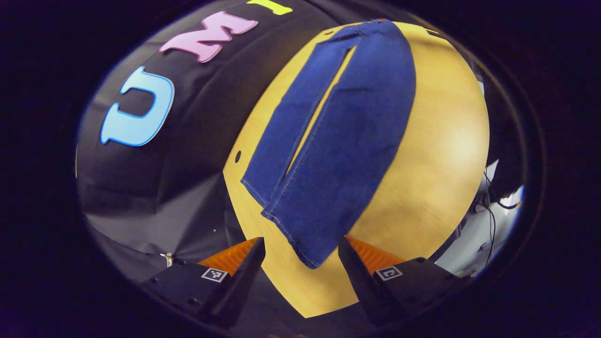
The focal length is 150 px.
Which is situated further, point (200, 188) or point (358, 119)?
point (200, 188)

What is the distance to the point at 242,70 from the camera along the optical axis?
1.363 feet

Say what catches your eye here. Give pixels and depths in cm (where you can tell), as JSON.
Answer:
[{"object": "wooden table", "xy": [436, 155]}, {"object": "jeans", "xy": [342, 136], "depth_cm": 21.8}]

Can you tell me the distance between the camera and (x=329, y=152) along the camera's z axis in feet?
0.749

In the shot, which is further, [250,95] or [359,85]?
[250,95]

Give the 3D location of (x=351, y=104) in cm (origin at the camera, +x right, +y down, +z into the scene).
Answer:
(8.6, -12.6, 21.5)

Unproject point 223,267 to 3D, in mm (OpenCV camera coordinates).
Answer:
(-52, 74, 72)

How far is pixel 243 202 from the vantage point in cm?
40.4

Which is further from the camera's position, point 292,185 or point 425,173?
point 292,185

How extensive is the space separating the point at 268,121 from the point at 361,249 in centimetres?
44.1

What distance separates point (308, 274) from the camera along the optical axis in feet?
0.623

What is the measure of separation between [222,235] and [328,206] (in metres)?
0.576

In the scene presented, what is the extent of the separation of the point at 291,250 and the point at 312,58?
0.599 meters

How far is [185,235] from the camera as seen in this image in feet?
1.421

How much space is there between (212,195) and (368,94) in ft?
2.296

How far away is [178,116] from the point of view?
1.148ft

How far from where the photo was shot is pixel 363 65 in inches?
8.22

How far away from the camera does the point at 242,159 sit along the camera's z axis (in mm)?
493
